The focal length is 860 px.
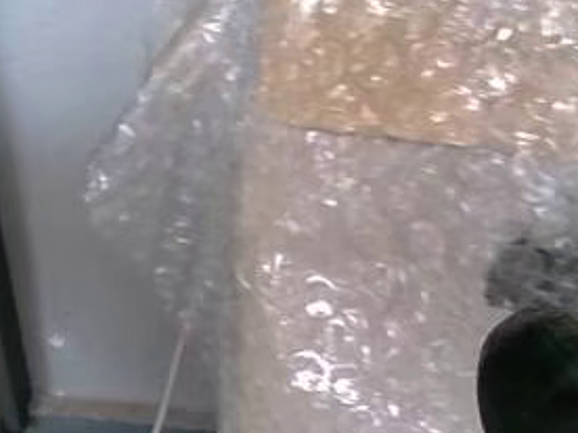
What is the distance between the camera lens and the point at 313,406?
20.1 centimetres

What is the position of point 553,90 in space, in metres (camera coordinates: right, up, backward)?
(0.049, 0.023, -0.169)

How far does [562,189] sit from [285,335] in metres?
0.07

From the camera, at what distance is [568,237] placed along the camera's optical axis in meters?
0.17

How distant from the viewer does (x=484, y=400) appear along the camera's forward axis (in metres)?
0.11

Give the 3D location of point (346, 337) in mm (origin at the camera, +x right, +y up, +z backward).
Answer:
(13, -27, -191)

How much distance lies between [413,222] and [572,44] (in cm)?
4.3

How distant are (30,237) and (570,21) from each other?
73.3 centimetres

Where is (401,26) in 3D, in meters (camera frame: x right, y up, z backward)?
(0.020, 0.035, -0.167)

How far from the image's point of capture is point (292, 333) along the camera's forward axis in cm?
19.3

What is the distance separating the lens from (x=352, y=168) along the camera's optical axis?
175 millimetres

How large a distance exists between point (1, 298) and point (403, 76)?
793 mm

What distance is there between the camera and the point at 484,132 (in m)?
0.17

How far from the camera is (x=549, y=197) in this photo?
17.2 cm

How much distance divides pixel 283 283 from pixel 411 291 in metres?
0.03

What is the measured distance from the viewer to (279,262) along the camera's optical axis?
0.19 meters

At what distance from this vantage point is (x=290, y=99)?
17.5cm
